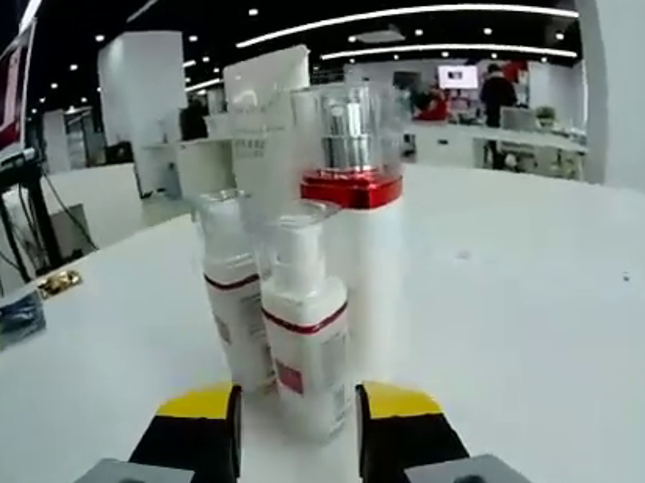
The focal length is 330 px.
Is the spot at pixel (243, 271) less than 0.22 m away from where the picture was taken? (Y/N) Y.
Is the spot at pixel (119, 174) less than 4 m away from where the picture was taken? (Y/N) Y.
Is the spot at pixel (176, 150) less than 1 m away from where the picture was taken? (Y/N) N.
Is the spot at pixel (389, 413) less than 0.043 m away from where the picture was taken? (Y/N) N.
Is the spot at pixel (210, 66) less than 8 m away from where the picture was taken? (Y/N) Y.
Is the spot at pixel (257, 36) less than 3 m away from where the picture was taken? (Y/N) N.
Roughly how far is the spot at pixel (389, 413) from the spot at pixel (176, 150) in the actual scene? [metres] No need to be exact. Approximately 3.9 m.
